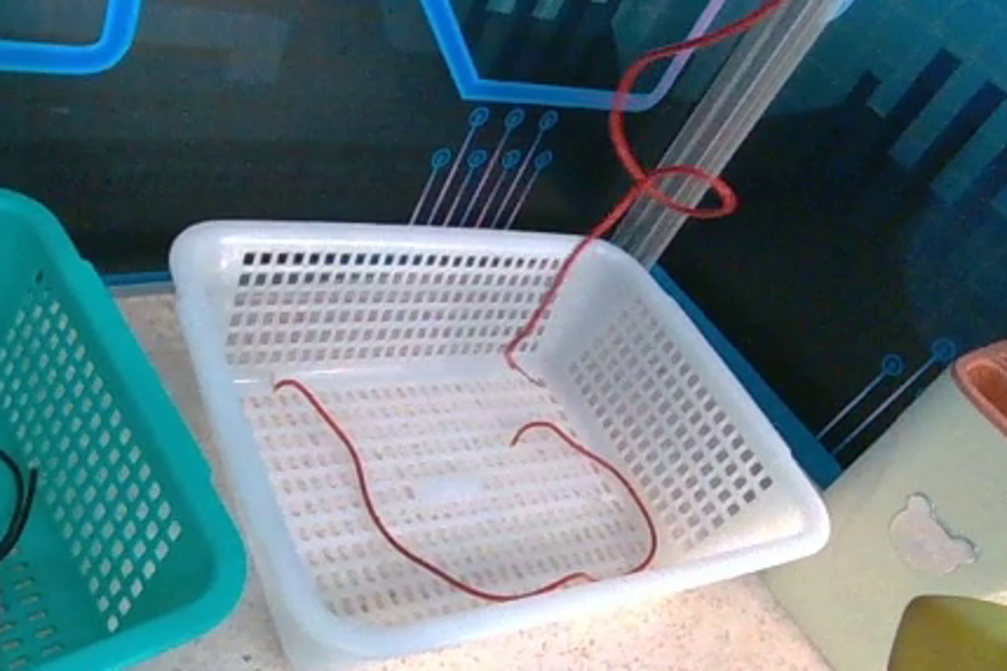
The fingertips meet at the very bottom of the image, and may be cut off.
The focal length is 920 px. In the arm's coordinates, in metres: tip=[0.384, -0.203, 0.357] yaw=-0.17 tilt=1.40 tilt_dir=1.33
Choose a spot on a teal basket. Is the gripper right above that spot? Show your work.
Teal basket: pixel (118, 451)
Where the gripper would land: below the image
Error right in the image ≈ -0.048 m
Error up in the image ≈ 0.231 m
Image right, in the arm's axes = (cos(yaw), sin(yaw)) = (cos(-0.17), sin(-0.17)) = (0.986, -0.169)
Image up, in the arm's axes = (-sin(yaw), cos(yaw)) = (0.169, 0.986)
Move = error right × image right + error up × image up = -0.048 × (0.986, -0.169) + 0.231 × (0.169, 0.986) = (-0.008, 0.236) m
Target = tip + move = (0.384, -0.203) + (-0.008, 0.236) = (0.376, 0.033) m
Distance to move = √((-0.008)² + 0.236²) = 0.236 m
Lined up (within 0.02 m)? 0.236 ≥ 0.02, so no
